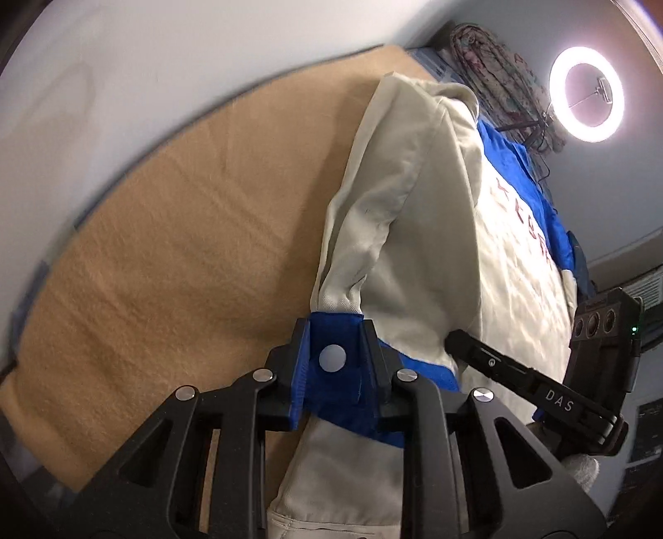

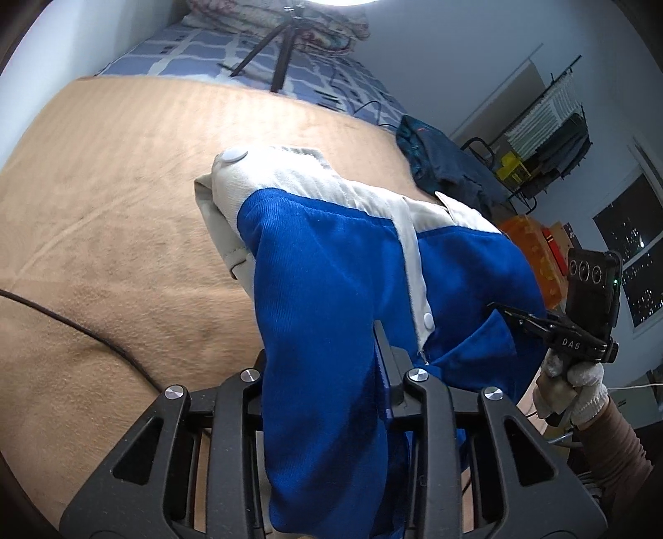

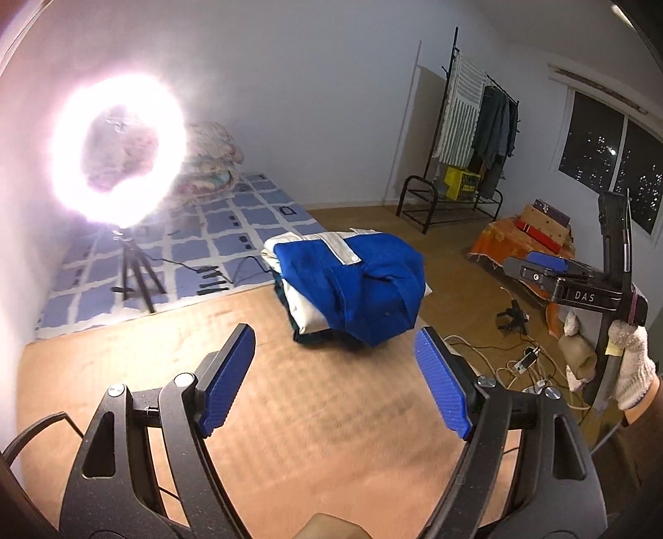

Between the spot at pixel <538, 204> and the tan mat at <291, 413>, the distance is 218 cm.
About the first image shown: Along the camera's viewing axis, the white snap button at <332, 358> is 11 cm out.
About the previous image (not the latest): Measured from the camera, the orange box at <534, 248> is 142 cm away.
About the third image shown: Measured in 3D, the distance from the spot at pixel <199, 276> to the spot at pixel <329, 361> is 41 cm.
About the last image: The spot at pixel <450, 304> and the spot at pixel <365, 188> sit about 136 cm from each other.
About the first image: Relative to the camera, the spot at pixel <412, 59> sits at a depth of 40 cm.
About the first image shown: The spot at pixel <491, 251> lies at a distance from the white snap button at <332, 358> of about 24 cm.
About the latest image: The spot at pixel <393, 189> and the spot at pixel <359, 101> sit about 95 cm from each other.
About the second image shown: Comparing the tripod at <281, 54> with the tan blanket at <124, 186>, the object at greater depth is the tripod.
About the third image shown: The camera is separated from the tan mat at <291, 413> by 36 cm.
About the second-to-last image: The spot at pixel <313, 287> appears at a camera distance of 9 cm.
